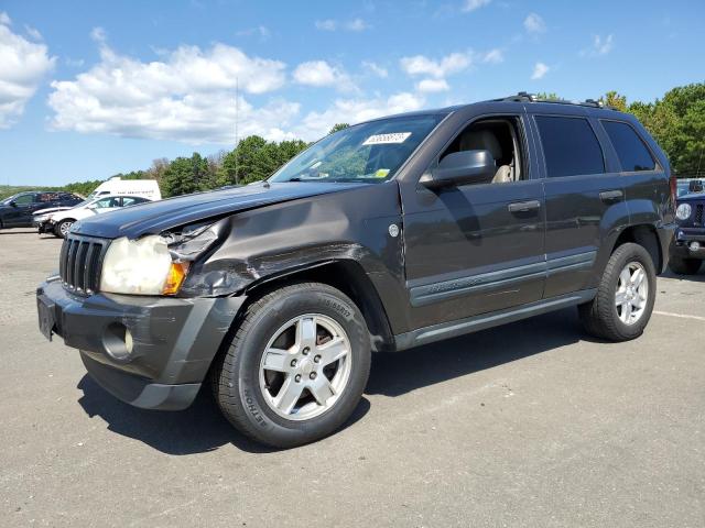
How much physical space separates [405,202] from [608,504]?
1.82 metres

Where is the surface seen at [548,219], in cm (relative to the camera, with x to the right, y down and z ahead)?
(136, -31, 409)

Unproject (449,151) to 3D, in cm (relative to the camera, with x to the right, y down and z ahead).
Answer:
(63, -74, 382)

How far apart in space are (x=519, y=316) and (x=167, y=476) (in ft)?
8.13

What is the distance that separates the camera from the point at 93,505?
2537mm

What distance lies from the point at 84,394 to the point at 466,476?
8.64 feet

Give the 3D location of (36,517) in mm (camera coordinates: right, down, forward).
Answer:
(-1320, 1062, 2451)

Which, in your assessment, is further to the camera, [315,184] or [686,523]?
[315,184]

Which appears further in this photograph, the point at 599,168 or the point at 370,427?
the point at 599,168

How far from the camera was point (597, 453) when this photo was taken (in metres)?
2.92

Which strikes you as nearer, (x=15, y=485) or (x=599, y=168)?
(x=15, y=485)

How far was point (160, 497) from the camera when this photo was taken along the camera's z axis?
2.60 m

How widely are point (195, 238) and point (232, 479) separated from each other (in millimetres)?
1149

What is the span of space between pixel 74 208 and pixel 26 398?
60.5 ft

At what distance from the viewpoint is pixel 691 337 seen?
510 cm

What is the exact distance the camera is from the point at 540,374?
4152 mm

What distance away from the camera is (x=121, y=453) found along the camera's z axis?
3037 millimetres

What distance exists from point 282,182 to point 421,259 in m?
1.26

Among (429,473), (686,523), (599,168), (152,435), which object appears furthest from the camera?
(599,168)

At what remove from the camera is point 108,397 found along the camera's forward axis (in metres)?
3.85

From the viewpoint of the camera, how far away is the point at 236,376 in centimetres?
282

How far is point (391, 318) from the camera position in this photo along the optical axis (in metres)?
3.35

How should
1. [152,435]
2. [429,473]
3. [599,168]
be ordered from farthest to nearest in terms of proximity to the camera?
[599,168]
[152,435]
[429,473]
